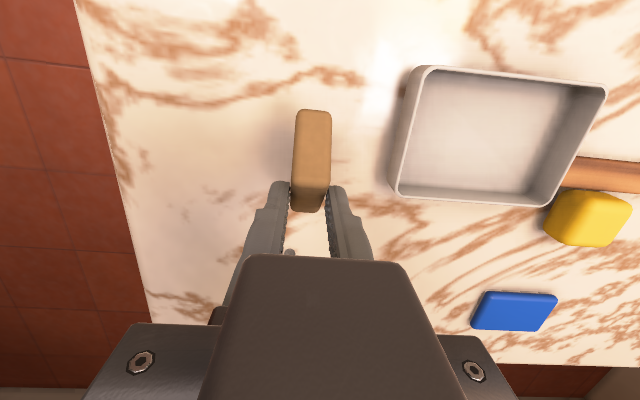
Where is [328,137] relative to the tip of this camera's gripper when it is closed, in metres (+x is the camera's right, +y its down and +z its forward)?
(0.013, -0.033, -0.017)

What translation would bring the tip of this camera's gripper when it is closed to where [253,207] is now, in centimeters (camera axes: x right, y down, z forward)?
(-5.6, 1.0, 8.4)

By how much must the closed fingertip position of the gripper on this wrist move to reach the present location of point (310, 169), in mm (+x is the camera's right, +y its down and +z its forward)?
(3, -13, -26)

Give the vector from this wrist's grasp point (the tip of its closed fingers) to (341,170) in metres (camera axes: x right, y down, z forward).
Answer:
(0.027, -0.024, 0.070)

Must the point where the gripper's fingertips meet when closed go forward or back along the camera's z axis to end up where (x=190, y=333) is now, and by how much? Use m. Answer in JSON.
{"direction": "back", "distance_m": 0.112}

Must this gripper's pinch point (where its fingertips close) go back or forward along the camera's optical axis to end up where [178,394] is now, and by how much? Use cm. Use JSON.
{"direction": "back", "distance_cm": 12.2}

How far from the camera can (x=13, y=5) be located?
870 millimetres

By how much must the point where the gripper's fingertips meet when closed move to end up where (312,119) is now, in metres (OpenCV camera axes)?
(0.003, -0.043, -0.016)

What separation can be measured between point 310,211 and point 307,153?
0.180 feet

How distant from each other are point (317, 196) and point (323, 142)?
0.032 m

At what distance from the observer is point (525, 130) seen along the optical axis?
0.226 m

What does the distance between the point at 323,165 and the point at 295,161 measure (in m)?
0.015

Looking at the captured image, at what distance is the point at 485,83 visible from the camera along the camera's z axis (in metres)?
0.208

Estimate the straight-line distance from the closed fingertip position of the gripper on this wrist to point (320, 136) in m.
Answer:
0.039

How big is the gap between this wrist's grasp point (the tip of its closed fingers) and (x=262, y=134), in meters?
0.085

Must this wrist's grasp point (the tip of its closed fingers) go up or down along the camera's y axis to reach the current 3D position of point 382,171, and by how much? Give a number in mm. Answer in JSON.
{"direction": "up", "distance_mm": 23}

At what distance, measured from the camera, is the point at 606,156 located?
24.3 cm

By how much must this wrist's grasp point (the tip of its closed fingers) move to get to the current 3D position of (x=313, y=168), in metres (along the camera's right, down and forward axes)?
(0.004, -0.014, -0.025)

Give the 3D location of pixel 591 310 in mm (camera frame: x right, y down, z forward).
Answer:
(347, 141, 338)

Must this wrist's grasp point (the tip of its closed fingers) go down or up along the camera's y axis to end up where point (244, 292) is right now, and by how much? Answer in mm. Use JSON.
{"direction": "down", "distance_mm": 17}
